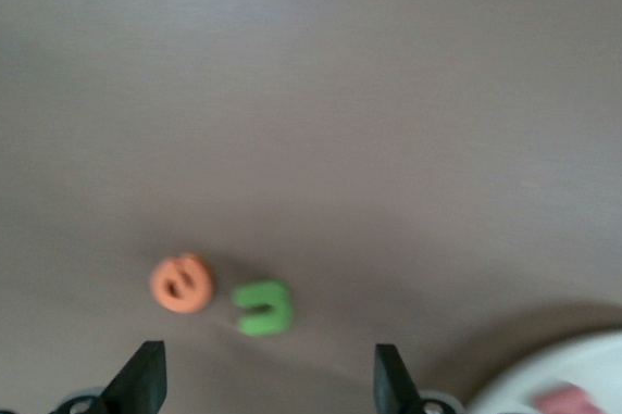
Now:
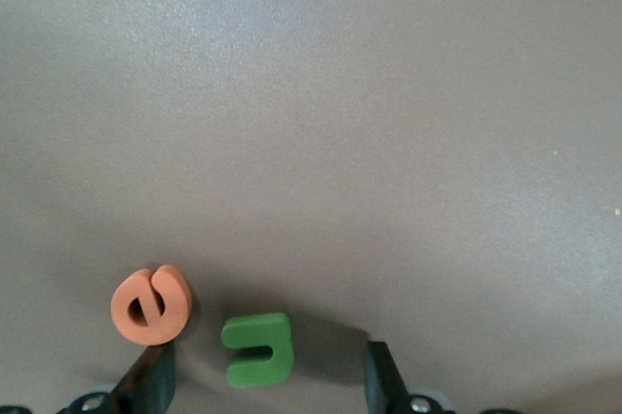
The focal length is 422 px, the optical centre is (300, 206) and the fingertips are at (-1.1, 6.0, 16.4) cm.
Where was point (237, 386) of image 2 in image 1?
[250, 334]
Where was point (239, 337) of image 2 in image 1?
[249, 299]
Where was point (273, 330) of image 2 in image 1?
[274, 293]
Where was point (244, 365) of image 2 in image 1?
[253, 319]
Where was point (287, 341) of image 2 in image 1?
[288, 302]
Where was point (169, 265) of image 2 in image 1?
[193, 253]
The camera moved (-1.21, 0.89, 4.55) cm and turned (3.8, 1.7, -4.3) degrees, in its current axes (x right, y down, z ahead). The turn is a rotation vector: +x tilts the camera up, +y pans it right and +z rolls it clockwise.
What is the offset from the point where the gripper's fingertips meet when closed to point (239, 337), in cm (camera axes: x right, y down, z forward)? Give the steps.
Same point in image 1: (249, 299)
Lens distortion: small
With the camera's turn undone = (249, 299) rotated by (-3.8, -1.7, 4.3) degrees = (227, 325)
Parallax in x = 227 − 239 = -12 px
Pixels from centre = 227 − 300 = -73 px
Depth = (focal length × move right − pixels from centre × move ahead) / parallax = (422 × (-1.21) − (-73) × 4.55) / (-12) = (-510.62 − (-332.15)) / (-12) = -178.47 / (-12) = 14.9 cm
Right of the camera = (x − centre x) × depth / focal length = (239 − 300) × 14.9 / 422 = -2.2 cm
Down from the camera = (y − centre y) × depth / focal length = (337 − 206) × 14.9 / 422 = 4.6 cm
Offset = (right, down, depth) − fingertips = (-2.2, 4.6, 14.9) − (-1.1, 6.0, 16.4) = (-1.1, -1.4, -1.5) cm
Would closing now pinch that exact spot? maybe
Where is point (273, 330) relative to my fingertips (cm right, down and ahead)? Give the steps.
Same point in image 1: (274, 293)
Lens distortion: small
With the camera's turn undone = (274, 293) rotated by (-3.8, -1.7, 4.3) degrees = (253, 320)
Parallax in x = 253 − 273 = -20 px
Pixels from centre = 253 − 300 = -47 px
Depth = (focal length × move right − pixels from centre × move ahead) / parallax = (422 × (-1.21) − (-47) × 4.55) / (-20) = (-510.62 − (-213.85)) / (-20) = -296.77 / (-20) = 14.8 cm
Right of the camera = (x − centre x) × depth / focal length = (273 − 300) × 14.8 / 422 = -0.9 cm
Down from the camera = (y − centre y) × depth / focal length = (330 − 206) × 14.8 / 422 = 4.3 cm
Offset = (right, down, depth) − fingertips = (-0.9, 4.3, 14.8) − (-1.1, 6.0, 16.4) = (0.2, -1.7, -1.6) cm
Would closing now pinch that exact spot? maybe
